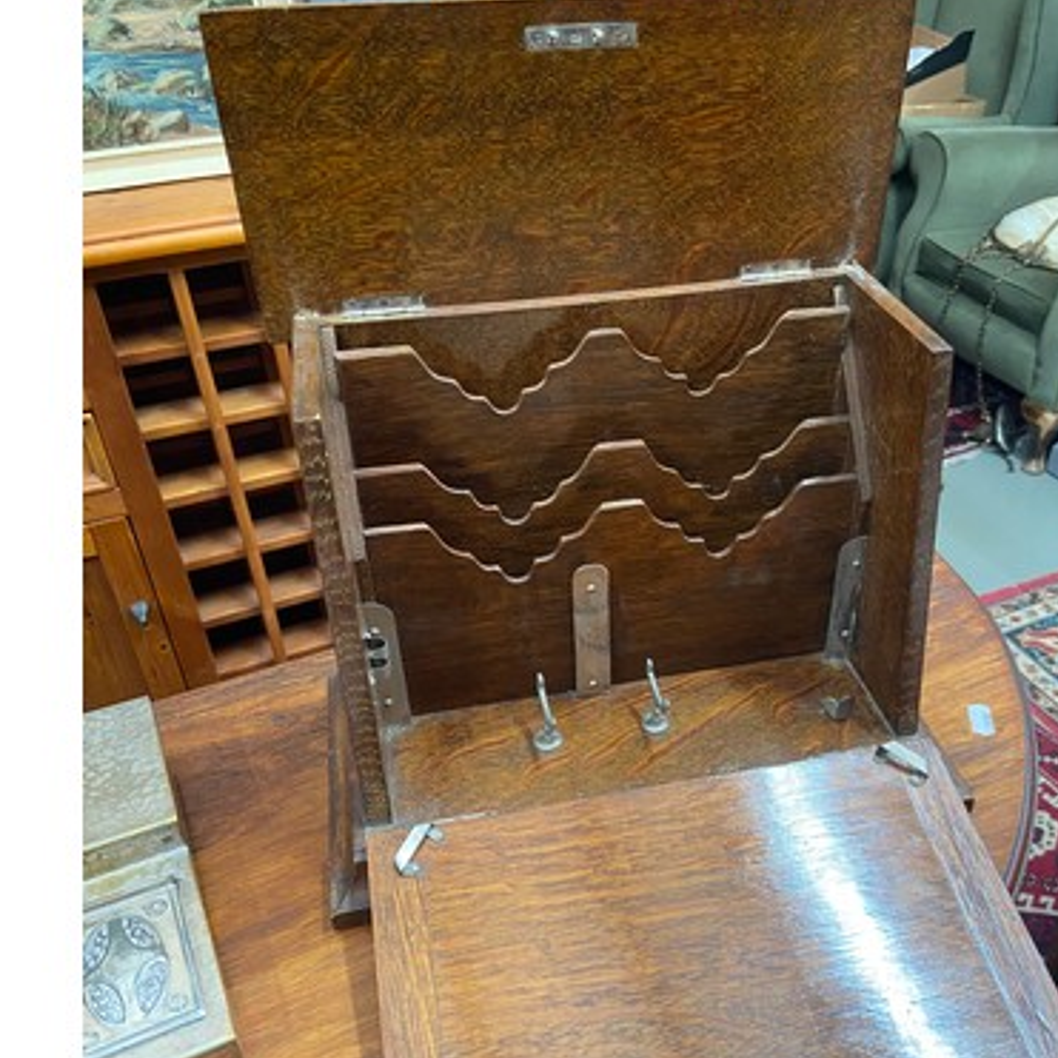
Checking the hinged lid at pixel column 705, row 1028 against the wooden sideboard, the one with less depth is the hinged lid.
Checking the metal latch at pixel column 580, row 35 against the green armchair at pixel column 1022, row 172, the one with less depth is the metal latch.
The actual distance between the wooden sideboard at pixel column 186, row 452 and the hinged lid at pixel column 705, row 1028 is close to 0.971 m.
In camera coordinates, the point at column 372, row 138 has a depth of 0.962 m.
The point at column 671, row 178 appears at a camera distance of 1.017 m.
